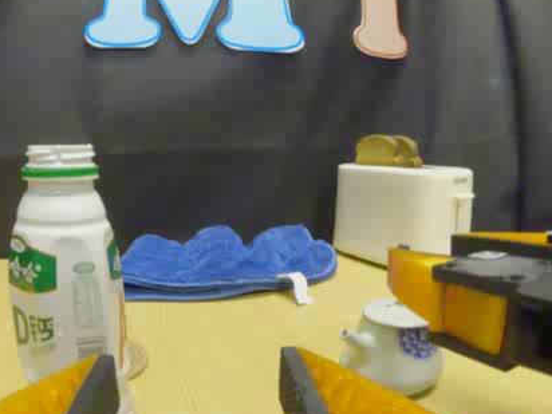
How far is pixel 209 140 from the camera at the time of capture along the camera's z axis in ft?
2.233

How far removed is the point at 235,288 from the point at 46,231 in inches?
13.38

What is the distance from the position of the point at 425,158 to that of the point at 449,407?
718mm

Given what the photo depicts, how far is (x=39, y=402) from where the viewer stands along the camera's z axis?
10.2 centimetres

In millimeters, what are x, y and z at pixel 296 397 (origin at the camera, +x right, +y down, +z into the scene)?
(9, 69, 125)

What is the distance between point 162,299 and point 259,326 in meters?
0.124

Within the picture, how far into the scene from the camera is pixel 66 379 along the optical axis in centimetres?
11.9

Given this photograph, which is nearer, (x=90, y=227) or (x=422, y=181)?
(x=90, y=227)

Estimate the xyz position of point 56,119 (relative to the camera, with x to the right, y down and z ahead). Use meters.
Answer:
(-0.337, -0.152, 0.587)

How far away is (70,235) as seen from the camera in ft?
0.621

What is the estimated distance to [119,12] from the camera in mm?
601

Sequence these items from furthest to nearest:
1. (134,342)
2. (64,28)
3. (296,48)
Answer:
(296,48) > (64,28) > (134,342)

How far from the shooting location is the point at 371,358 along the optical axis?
0.279 metres

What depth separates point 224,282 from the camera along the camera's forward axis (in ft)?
1.627

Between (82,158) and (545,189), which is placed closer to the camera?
(82,158)

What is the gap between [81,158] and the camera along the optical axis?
19.9 centimetres

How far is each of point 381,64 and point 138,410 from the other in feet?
2.584

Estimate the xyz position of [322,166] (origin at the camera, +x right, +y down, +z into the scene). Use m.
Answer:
(0.085, -0.081, 0.770)

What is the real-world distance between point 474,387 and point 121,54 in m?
0.687

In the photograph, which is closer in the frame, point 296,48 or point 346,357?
point 346,357

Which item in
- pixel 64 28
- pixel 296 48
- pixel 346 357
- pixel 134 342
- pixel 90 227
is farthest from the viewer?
pixel 296 48

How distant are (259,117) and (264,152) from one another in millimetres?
68

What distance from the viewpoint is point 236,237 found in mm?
645
